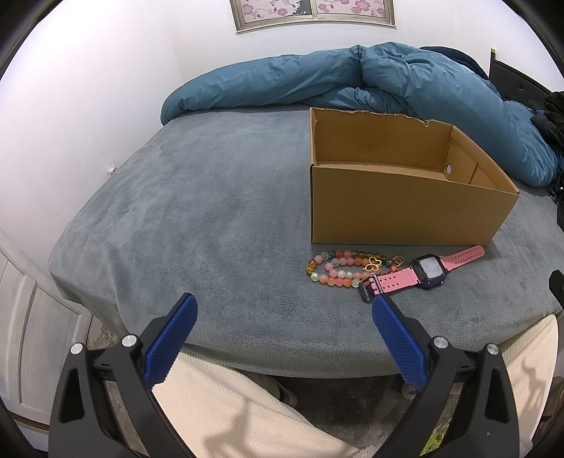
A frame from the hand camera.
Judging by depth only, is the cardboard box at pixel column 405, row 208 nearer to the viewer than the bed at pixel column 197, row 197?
Yes

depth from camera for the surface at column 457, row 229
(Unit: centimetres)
21.9 centimetres

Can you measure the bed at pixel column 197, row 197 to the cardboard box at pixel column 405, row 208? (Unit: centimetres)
32.8 centimetres

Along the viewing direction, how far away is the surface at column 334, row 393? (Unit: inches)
21.8 inches

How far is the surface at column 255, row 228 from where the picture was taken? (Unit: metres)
0.302 metres

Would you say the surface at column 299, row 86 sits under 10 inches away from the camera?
No

